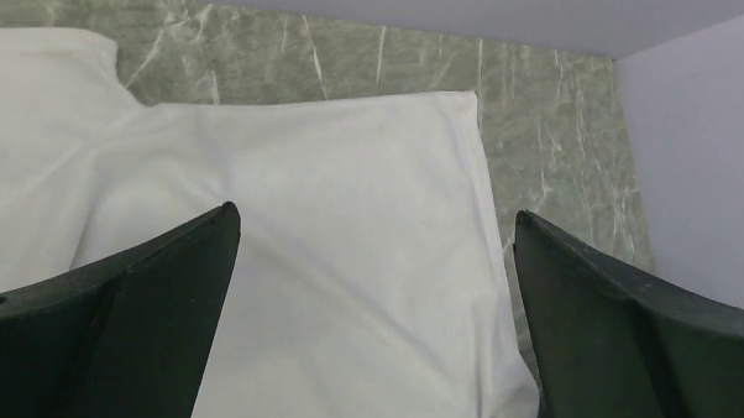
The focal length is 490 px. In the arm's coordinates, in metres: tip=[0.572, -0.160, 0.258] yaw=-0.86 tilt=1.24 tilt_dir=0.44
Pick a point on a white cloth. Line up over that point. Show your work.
White cloth: at (366, 338)
Spot straight below the gripper: (169, 258)
Error right in the image ≈ 0.170 m
Error up in the image ≈ -0.060 m
Image right, in the arm's axes = (cos(yaw), sin(yaw)) = (cos(-0.86), sin(-0.86)) = (0.652, -0.758)
Image up, in the arm's axes = (-sin(yaw), cos(yaw)) = (0.758, 0.652)
Move = error right × image right + error up × image up = 0.170 × (0.652, -0.758) + (-0.060) × (0.758, 0.652) = (0.065, -0.168) m
Goal = tip + move = (0.572, -0.160) + (0.065, -0.168) = (0.637, -0.328) m
Distance to move = √(0.065² + (-0.168)²) = 0.180 m
Lined up already (within 0.02 m)? 0.180 ≥ 0.02, so no
